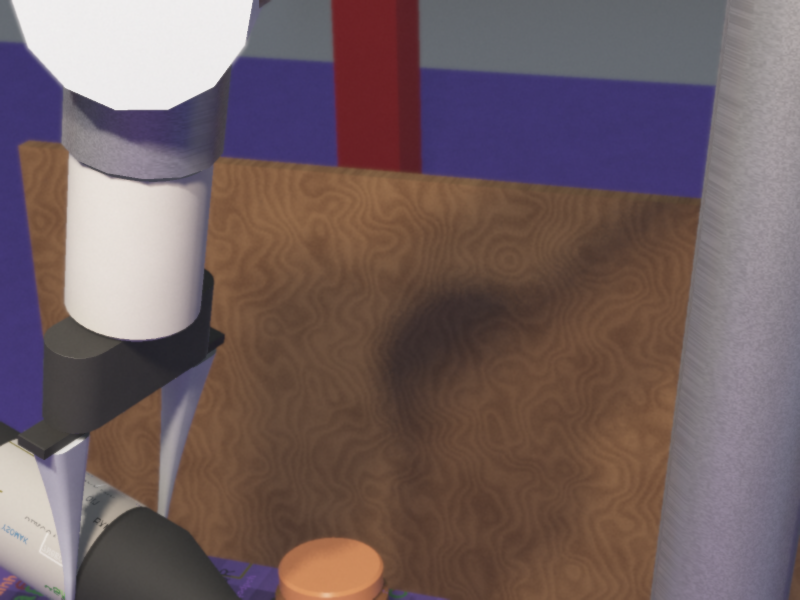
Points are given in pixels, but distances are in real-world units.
Q1. Please compute the straight-line distance between point (317, 178) and point (748, 563).
A1. The distance is about 30.5 inches.

Q2. How far does point (523, 228) lie from the point of view of this shot?
A2. Depth: 51.2 inches.

Q3. Okay, point (748, 563) versus point (317, 178): which one's closer to the camera?
A3. Pretty sure it's point (748, 563).

Q4. How much farther into the scene does point (503, 277) lie than point (120, 313)?
A4. 29.4 inches farther.

Q5. Check whether the distance from the camera to point (349, 557) exceeds 50 inches. Answer yes or no.
A5. No.

